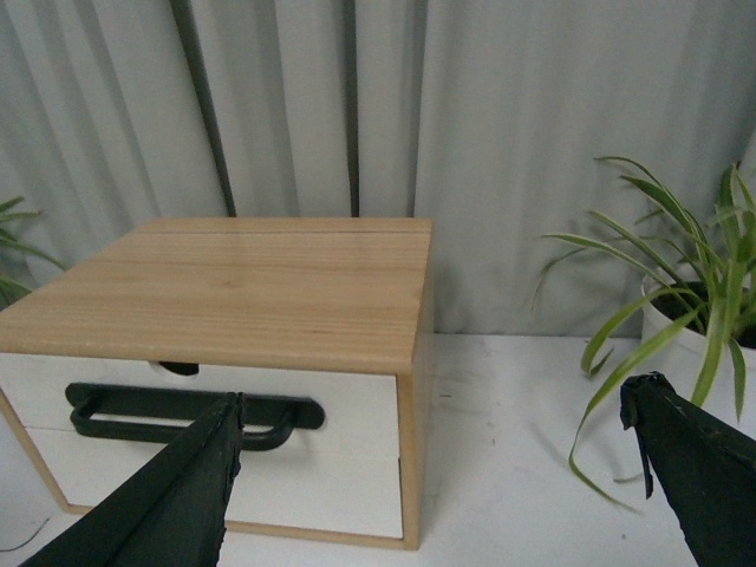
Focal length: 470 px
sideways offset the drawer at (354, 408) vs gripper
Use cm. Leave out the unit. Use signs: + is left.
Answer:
2.5
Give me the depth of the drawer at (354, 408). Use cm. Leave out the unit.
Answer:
33.1
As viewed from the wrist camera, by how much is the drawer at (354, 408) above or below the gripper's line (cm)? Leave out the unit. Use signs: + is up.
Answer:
-16.8
